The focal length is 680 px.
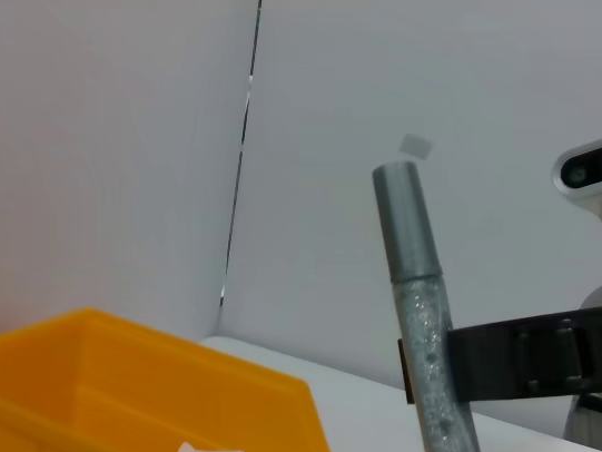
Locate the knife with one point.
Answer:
(430, 341)

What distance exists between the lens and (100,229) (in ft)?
1.884

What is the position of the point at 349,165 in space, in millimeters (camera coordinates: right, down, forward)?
(54, -67, 745)

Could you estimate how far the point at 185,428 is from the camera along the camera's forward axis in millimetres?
462

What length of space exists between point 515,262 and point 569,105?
0.161m

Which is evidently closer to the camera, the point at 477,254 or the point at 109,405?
the point at 109,405

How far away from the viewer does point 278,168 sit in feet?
2.536

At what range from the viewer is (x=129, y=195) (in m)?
0.605

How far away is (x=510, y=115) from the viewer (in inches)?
26.83

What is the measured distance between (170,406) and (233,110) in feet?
1.261

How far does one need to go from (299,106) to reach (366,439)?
14.20 inches

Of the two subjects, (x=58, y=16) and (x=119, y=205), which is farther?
(x=119, y=205)

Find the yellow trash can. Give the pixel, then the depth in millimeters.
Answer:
(111, 395), 485 millimeters

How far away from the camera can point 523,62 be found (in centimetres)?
67.1

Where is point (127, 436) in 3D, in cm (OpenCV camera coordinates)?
(-12.3, 15.0, 48.0)

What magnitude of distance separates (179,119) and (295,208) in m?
0.180

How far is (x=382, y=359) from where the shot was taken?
2.492 feet

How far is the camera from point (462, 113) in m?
0.697
